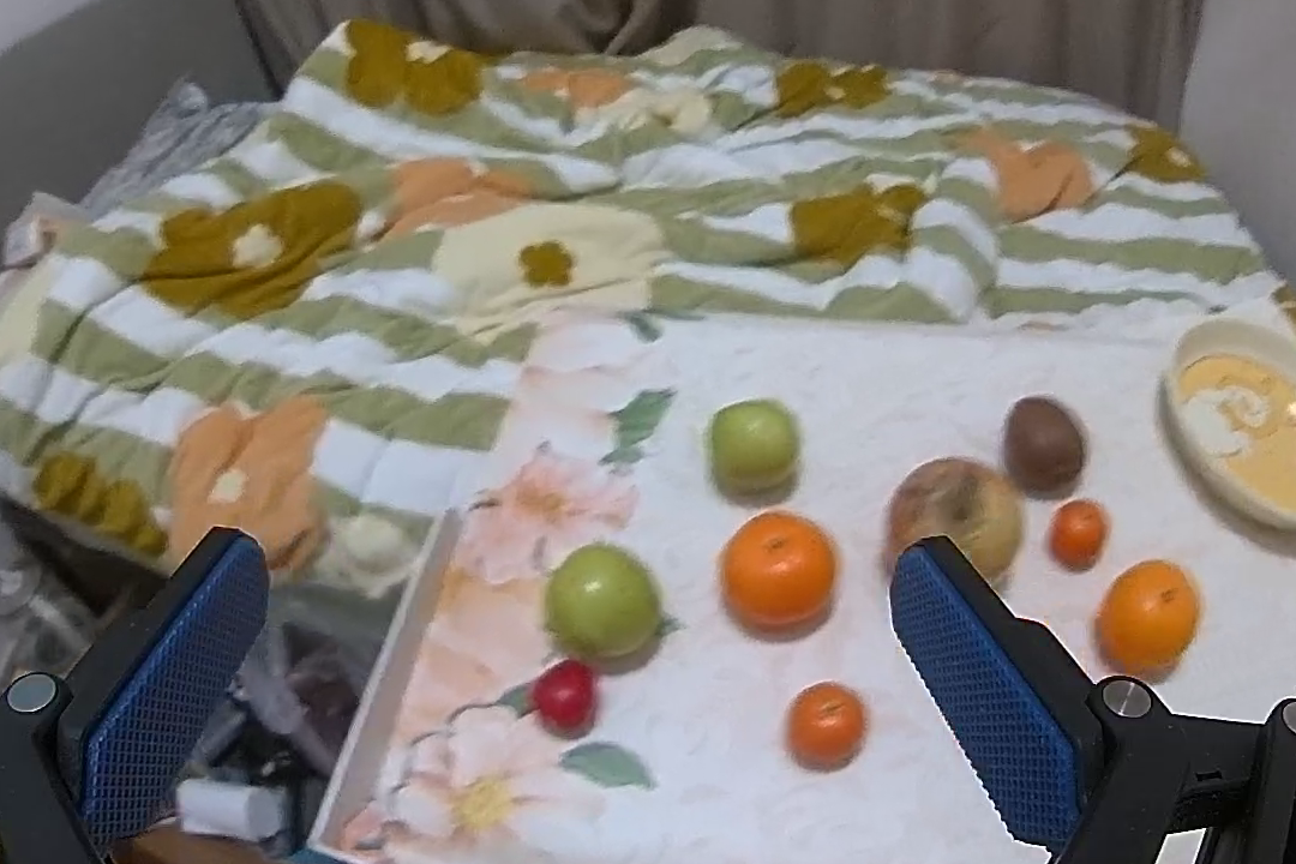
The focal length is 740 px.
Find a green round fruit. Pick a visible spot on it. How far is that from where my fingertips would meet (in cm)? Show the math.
Where the fingertips would meet: at (584, 517), depth: about 13.1 cm
Green round fruit: at (604, 600), depth: about 32.4 cm
Forward = object depth - fingertip depth = 32.4 - 13.1 = 19.3 cm
Right of the fingertips: about 0.9 cm
Down from the fingertips: about 9.2 cm
Straight-line distance = sqrt(forward^2 + right^2 + down^2) = sqrt(19.3^2 + 0.9^2 + 9.2^2) = 21.4 cm
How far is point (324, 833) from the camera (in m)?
0.246
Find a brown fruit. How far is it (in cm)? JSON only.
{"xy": [1044, 449], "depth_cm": 36.1}
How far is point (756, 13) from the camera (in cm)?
144.0
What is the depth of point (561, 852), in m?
0.265
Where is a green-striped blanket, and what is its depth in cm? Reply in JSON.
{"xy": [285, 346], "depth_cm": 85.6}
